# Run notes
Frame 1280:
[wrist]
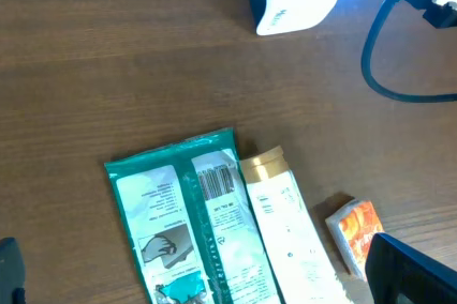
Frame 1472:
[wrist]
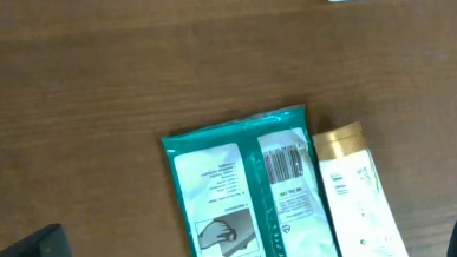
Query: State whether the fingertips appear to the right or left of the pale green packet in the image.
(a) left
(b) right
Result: (b)
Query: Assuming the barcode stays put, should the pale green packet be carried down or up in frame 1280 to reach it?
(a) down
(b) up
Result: (b)
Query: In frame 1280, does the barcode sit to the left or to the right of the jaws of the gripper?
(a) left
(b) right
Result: (b)
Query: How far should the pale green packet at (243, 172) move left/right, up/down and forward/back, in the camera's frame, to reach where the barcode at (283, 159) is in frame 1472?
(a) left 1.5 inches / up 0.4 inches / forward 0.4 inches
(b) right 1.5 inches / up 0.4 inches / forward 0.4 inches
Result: (b)
